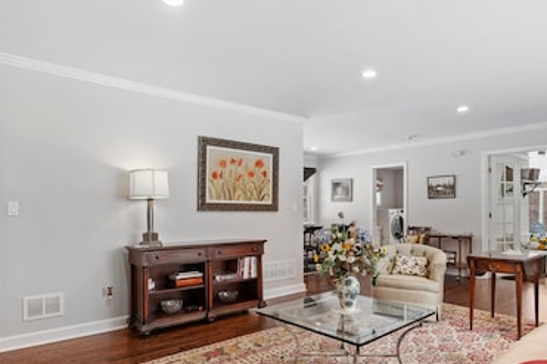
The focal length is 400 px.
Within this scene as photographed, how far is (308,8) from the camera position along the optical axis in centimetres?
254

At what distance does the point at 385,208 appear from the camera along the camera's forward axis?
951cm

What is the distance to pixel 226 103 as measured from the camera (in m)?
4.75

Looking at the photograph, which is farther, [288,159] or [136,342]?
[288,159]

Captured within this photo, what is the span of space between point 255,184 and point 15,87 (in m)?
2.60

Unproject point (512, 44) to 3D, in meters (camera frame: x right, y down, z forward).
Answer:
(1.81, -1.03, 3.01)

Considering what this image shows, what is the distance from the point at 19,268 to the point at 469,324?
409 cm

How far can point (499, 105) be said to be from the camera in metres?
4.71

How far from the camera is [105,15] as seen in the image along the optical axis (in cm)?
268

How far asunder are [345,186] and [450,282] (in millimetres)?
3344

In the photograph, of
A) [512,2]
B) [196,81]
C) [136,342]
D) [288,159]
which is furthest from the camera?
[288,159]

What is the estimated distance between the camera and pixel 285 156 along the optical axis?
5.32 metres

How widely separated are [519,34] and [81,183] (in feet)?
12.4

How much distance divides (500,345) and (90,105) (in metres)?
4.20

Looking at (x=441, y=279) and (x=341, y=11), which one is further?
(x=441, y=279)

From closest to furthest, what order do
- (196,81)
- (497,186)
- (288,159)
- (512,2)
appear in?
(512,2) → (196,81) → (288,159) → (497,186)

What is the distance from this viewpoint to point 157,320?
3682 mm

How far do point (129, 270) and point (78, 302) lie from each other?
52cm

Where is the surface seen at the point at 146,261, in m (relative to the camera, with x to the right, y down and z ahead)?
(-1.15, 0.74, 3.62)

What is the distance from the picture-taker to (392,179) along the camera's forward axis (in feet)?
32.5

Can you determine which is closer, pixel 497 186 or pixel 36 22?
pixel 36 22

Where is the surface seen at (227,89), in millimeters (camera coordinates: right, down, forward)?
(-464, -950, 4229)

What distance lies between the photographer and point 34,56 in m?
3.42
